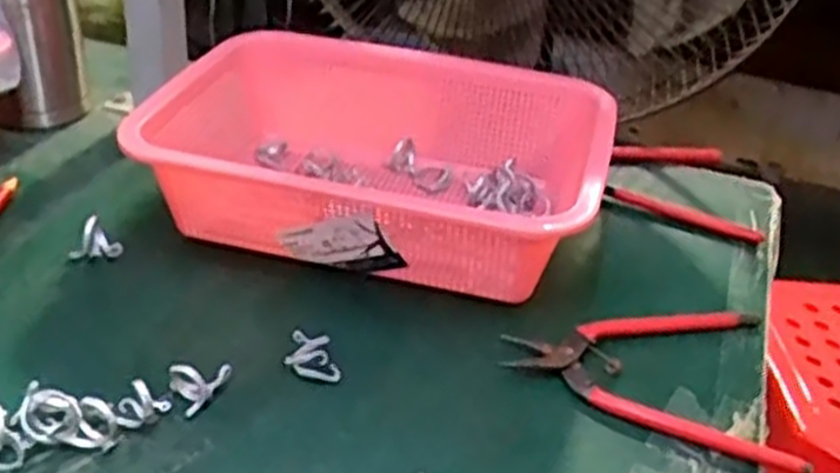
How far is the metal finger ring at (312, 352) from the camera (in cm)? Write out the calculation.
Edge pixels: (282, 360), (342, 373)
Physical size ~ 3.0 cm
Apparent size = sqrt((342 - 282)**2 + (373 - 360)**2) = 61 px
Focal length ~ 890 px
Distance = focal length * physical size / apparent size = 890 * 3.0 / 61 = 43.8 cm
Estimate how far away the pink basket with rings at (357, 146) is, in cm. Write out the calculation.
Edge pixels: (116, 127), (598, 216)
Physical size ~ 29.9 cm
Apparent size = sqrt((598 - 116)**2 + (216 - 127)**2) = 490 px
Distance = focal length * physical size / apparent size = 890 * 29.9 / 490 = 54.3 cm
